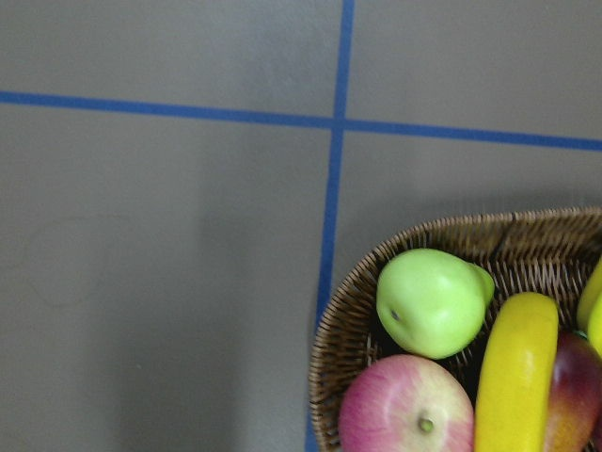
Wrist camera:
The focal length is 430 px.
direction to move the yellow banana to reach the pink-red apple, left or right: left
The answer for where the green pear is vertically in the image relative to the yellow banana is up.
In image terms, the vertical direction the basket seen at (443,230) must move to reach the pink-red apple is down.
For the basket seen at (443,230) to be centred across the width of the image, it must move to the left.
